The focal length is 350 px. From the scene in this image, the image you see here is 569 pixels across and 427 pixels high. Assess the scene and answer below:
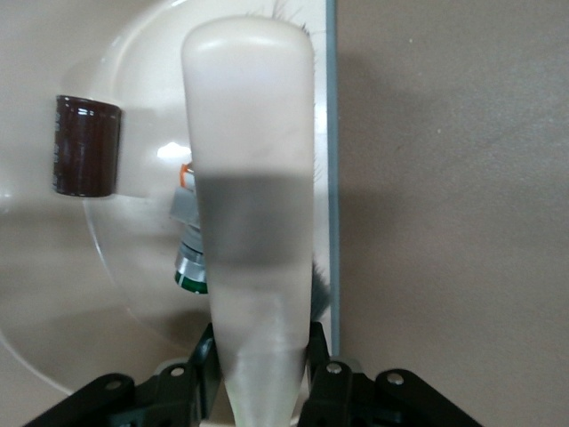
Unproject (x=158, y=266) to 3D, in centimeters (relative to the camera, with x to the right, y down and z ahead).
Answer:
(-7.6, 3.1, 20.4)

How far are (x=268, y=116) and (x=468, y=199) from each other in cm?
10.2

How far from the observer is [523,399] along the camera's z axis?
15.6 cm

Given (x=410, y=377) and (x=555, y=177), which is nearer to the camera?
(x=410, y=377)

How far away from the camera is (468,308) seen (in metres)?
0.16

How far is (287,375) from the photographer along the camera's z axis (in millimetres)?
135

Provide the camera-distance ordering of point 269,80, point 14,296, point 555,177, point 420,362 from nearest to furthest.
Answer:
1. point 269,80
2. point 555,177
3. point 420,362
4. point 14,296

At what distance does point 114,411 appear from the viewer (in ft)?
0.33

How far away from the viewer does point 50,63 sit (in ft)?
0.58

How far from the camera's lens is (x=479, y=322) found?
158mm

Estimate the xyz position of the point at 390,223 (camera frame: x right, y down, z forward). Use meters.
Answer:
(0.050, 0.004, 0.164)

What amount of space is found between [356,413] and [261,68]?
0.11 m

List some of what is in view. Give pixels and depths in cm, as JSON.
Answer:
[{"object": "brush handle", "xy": [250, 222], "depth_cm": 11.5}, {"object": "dark bristles", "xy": [320, 294], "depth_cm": 17.7}]

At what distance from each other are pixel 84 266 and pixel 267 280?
14.5 centimetres

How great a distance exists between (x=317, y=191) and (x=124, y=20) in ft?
0.45

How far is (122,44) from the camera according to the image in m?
0.18

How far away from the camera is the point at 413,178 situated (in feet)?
0.52

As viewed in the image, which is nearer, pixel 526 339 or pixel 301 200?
pixel 301 200
